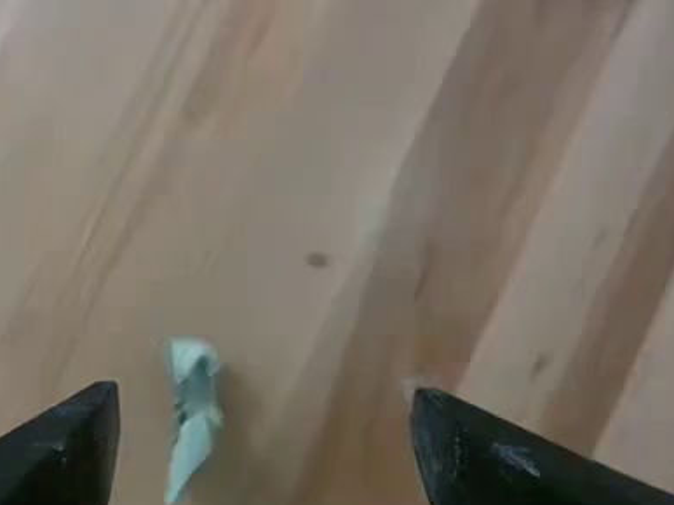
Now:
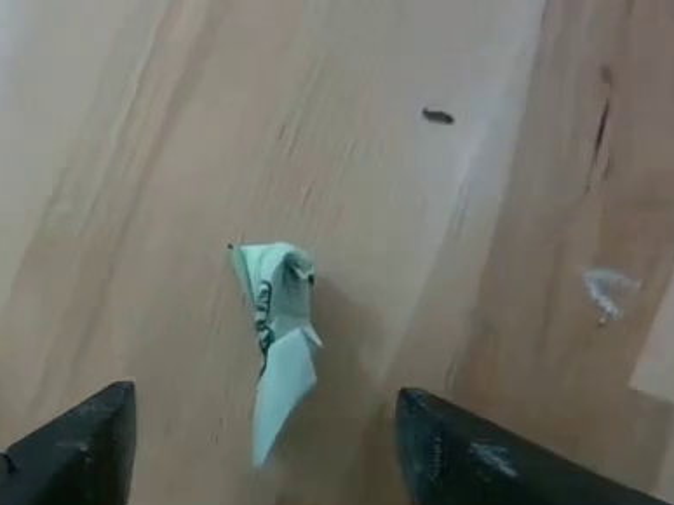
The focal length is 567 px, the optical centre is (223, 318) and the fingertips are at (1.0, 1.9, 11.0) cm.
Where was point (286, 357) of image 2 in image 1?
[193, 433]
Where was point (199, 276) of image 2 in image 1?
[136, 363]
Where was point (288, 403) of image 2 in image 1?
[192, 466]
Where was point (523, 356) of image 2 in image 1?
[357, 446]
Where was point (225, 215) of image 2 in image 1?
[160, 319]
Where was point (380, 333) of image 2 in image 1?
[263, 417]
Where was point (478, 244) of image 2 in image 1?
[334, 356]
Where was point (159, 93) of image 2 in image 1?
[118, 217]
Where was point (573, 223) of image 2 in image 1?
[400, 344]
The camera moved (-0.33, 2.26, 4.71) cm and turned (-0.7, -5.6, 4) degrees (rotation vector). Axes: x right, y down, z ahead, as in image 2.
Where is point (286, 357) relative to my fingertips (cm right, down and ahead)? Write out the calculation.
Match in image 1: (193, 433)
Lens distortion: small
With the camera's turn undone = (193, 433) rotated by (0.7, 5.6, -4) degrees = (256, 426)
Shift in y = 426 - 357 = 69 px
Pixels from centre = 426 - 318 = 108 px
Depth = (focal length * move down - pixels from centre * move ahead) / shift = (567 * 2.26 - 108 * 4.71) / 69 = (1281.42 - 508.68) / 69 = 772.74 / 69 = 11.2 cm
Right of the camera = (x - centre x) * depth / focal length = (286 - 223) * 11.2 / 567 = 1.2 cm
Down from the camera = (y - centre y) * depth / focal length = (357 - 318) * 11.2 / 567 = 0.8 cm
From the fingertips = (right, down, depth) - fingertips = (1.2, 0.8, 11.2) - (1.0, 1.9, 11.0) = (0.2, -1.1, 0.2) cm
Between the fingers? maybe
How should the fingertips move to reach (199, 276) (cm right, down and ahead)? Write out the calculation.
Match in image 1: (136, 363)
Lens distortion: small
With the camera's turn undone = (136, 363) rotated by (0.7, 5.6, -4) degrees = (195, 360)
Shift in y = 360 - 276 = 84 px
Pixels from centre = 360 - 318 = 42 px
Depth = (focal length * move down - pixels from centre * move ahead) / shift = (567 * 2.26 - 42 * 4.71) / 84 = (1281.42 - 197.82) / 84 = 1083.6 / 84 = 12.9 cm
Right of the camera = (x - centre x) * depth / focal length = (199 - 223) * 12.9 / 567 = -0.5 cm
Down from the camera = (y - centre y) * depth / focal length = (276 - 318) * 12.9 / 567 = -1.0 cm
From the fingertips = (right, down, depth) - fingertips = (-0.5, -1.0, 12.9) - (1.0, 1.9, 11.0) = (-1.5, -2.9, 1.9) cm
Between the fingers? no
